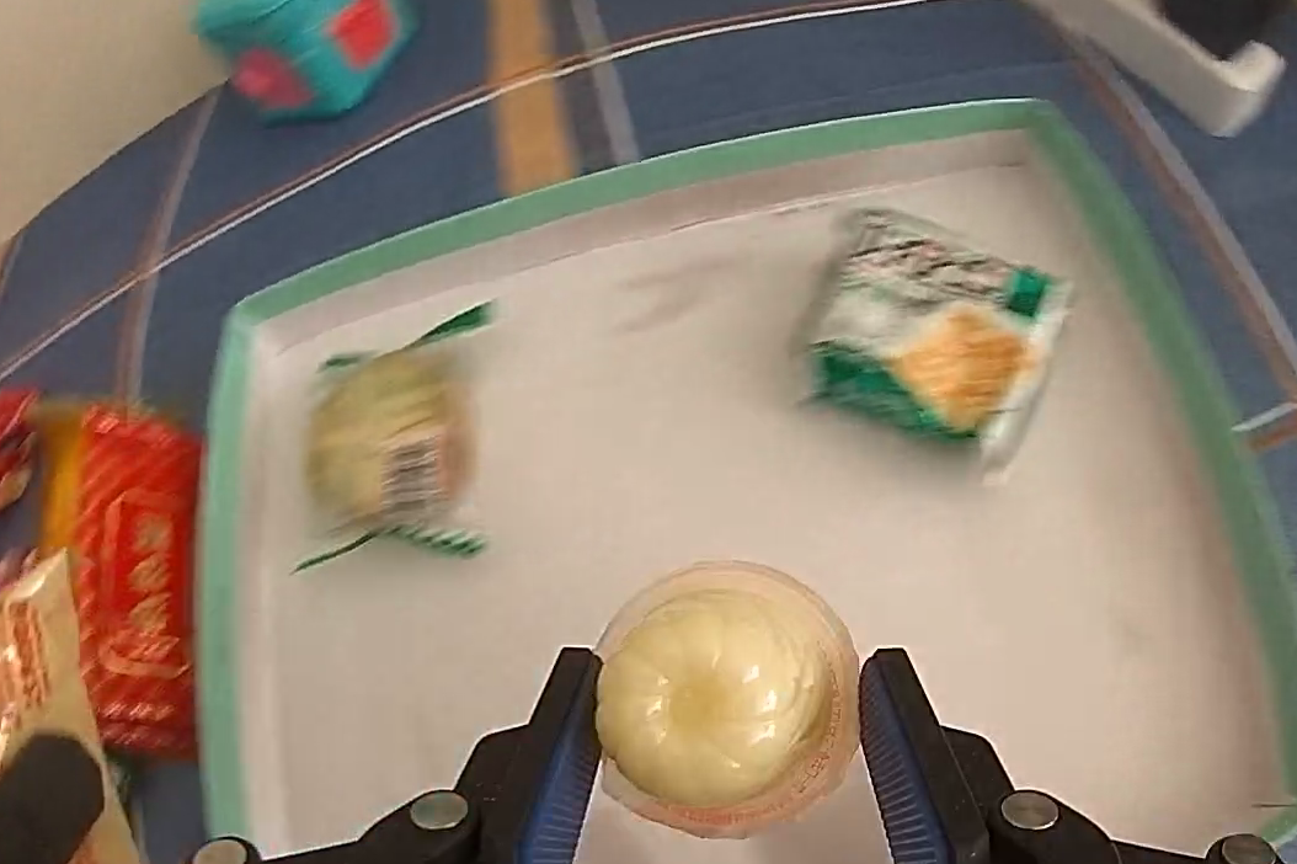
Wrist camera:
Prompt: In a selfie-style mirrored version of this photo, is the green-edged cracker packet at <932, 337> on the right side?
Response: No.

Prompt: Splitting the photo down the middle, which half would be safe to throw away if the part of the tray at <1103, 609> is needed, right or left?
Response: Left.

